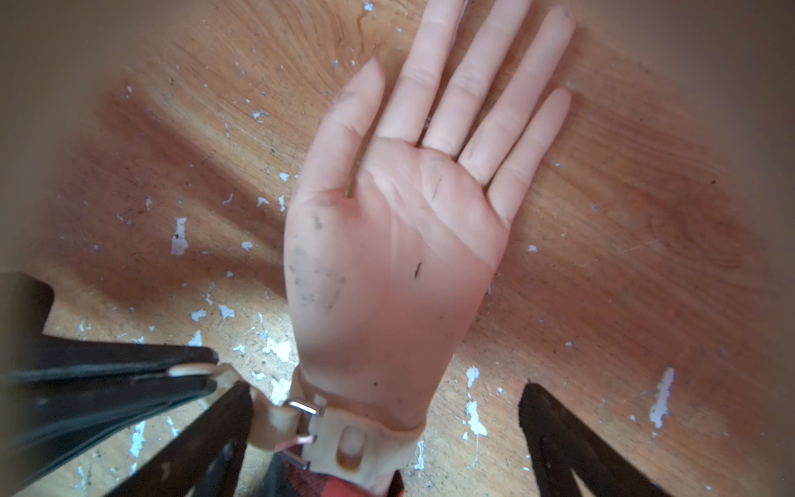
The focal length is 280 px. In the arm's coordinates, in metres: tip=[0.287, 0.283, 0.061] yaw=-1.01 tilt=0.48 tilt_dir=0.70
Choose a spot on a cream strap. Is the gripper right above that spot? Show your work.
Cream strap: at (352, 449)
Spot straight below the gripper: (393, 383)
Error right in the picture ~ -0.014 m
Error up in the picture ~ -0.019 m
Picture right, in the arm's axes = (cos(yaw), sin(yaw)) = (cos(-1.01), sin(-1.01)) = (0.532, -0.847)
Picture up, in the arm's axes = (-sin(yaw), cos(yaw)) = (0.847, 0.532)
Move = error right * picture right + error up * picture up = -0.014 * (0.532, -0.847) + (-0.019) * (0.847, 0.532) = (-0.024, 0.002) m
Goal = tip + move = (0.287, 0.283) + (-0.024, 0.002) = (0.263, 0.285) m
Length of the move = sqrt((-0.024)**2 + 0.002**2) = 0.024 m
Lined up (within 0.02 m)? 0.024 >= 0.02, so no
